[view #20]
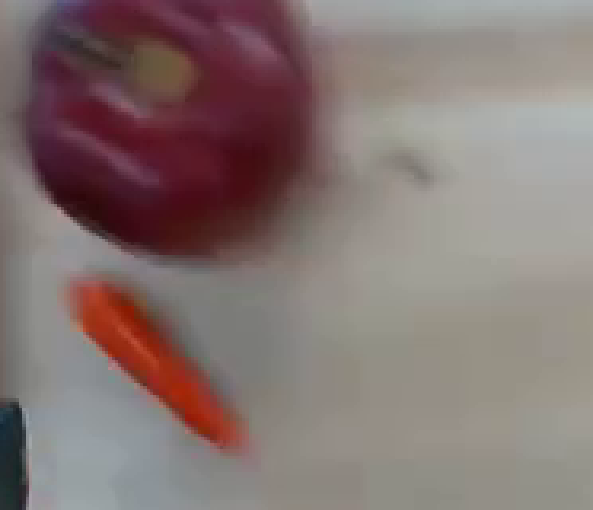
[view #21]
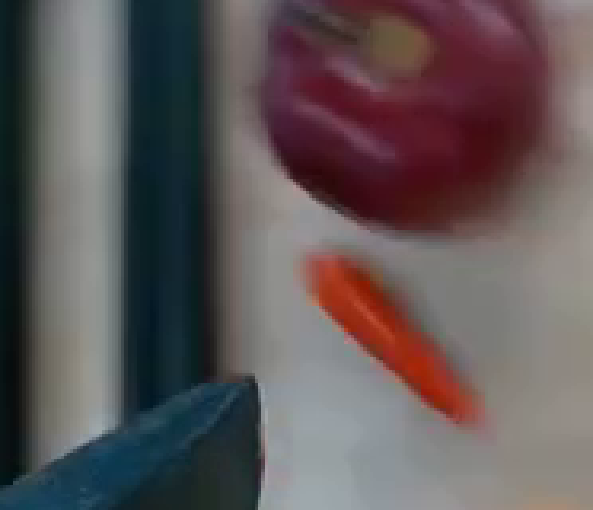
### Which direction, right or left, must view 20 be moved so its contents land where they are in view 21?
right

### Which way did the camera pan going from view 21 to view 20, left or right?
right

